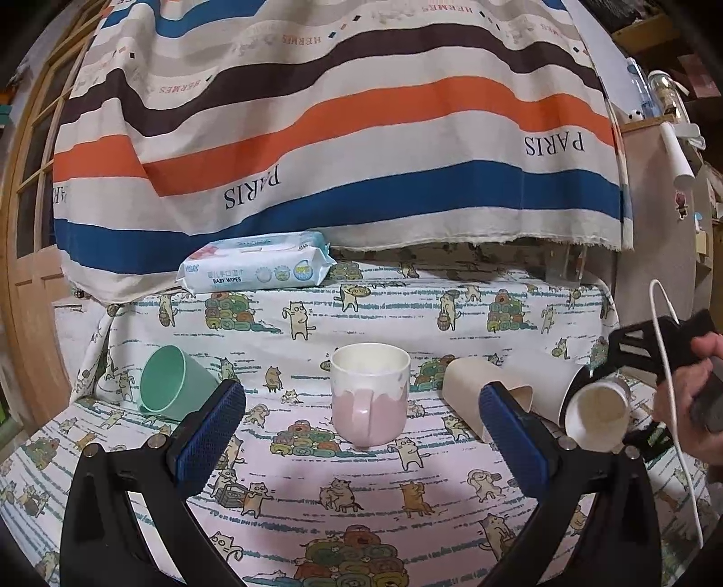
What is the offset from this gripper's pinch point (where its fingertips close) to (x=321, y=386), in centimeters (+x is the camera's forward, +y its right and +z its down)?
(23.7, -5.2, 8.2)

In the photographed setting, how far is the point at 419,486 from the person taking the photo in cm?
20.6

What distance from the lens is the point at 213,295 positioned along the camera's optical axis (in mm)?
331

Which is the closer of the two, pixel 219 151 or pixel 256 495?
pixel 256 495

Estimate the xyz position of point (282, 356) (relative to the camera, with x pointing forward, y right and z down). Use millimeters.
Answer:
(353, -103, 73)

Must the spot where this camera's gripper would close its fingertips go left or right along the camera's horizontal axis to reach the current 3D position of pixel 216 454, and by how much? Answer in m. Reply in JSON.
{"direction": "left", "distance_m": 0.051}

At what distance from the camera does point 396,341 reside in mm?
358

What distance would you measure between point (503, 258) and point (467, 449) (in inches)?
16.10

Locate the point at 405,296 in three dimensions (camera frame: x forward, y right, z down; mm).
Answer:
(355, 58, -6)

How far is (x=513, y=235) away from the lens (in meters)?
0.35

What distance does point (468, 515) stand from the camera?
16.4 centimetres

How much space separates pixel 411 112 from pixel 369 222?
18.0 centimetres

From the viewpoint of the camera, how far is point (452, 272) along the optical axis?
17.69 inches

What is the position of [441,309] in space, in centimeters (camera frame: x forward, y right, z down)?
(35.9, 10.8, 1.0)

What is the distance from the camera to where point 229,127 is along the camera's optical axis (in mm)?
322

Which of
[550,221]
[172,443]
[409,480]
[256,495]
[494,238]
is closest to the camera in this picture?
[172,443]

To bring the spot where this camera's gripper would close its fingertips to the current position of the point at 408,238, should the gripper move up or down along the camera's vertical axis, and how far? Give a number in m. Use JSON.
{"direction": "up", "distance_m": 0.127}

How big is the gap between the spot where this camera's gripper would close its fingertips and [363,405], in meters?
0.12

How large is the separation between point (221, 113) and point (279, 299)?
0.964ft

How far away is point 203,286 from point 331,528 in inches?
12.43

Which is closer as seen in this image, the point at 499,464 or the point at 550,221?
the point at 499,464

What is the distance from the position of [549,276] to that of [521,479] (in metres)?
0.46

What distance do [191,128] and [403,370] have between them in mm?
433

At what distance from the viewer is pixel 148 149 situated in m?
0.29

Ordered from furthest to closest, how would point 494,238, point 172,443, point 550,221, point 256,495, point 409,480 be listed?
point 550,221 > point 494,238 > point 409,480 > point 256,495 > point 172,443

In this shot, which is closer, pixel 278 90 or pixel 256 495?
pixel 256 495

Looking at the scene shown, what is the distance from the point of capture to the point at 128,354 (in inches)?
12.51
